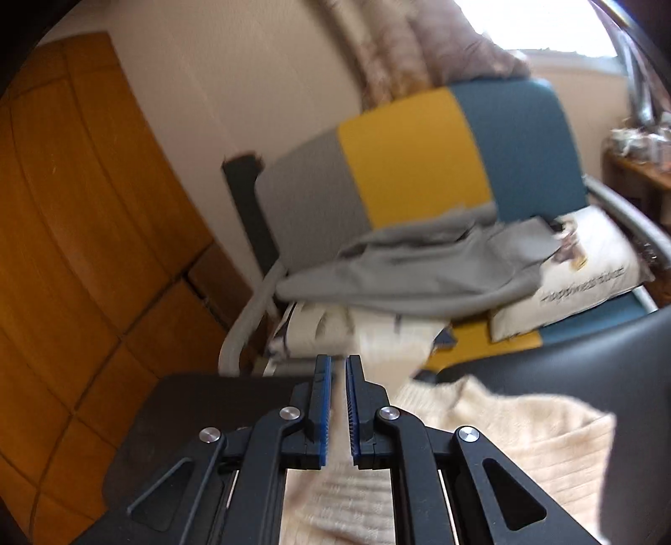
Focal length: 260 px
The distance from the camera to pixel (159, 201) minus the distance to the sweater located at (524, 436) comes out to 78.3 cm.
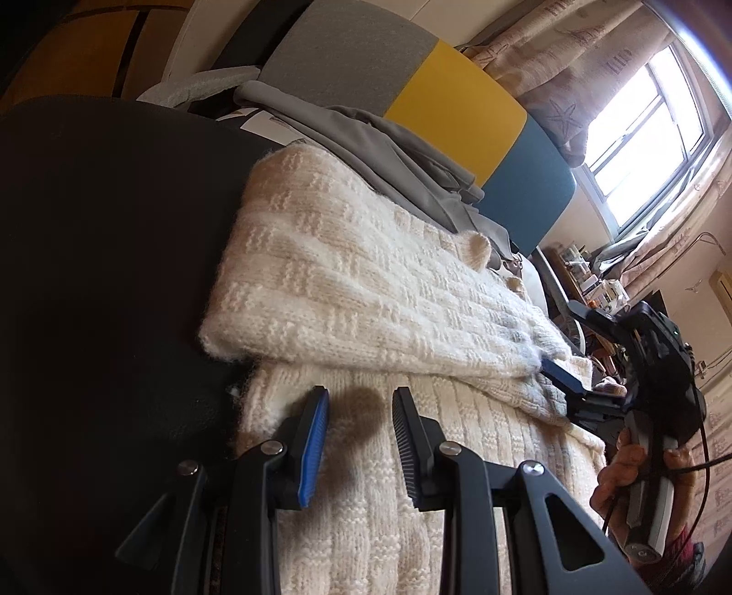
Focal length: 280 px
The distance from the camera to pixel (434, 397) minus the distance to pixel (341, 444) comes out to 4.0 cm.
